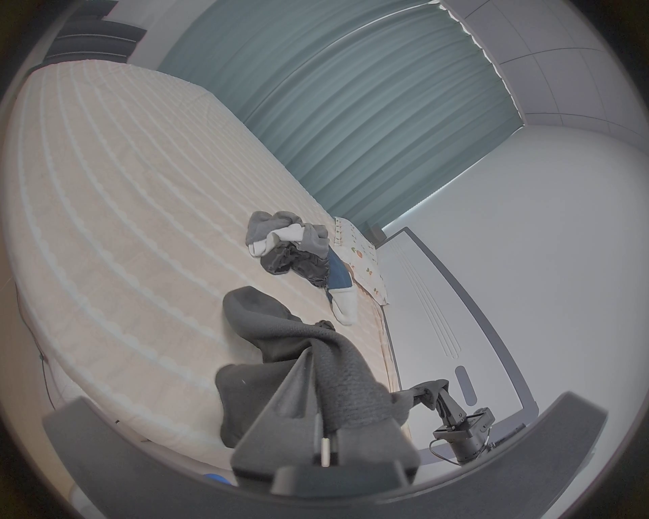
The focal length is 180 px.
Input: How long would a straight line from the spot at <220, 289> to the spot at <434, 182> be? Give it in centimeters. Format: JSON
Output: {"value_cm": 195.9}
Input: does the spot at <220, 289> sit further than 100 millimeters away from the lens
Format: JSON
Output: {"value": true}
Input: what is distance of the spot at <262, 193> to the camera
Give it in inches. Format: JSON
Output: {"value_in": 26.8}
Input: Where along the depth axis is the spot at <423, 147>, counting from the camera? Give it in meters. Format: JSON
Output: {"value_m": 1.335}
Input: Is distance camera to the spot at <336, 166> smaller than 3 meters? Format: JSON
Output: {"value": true}
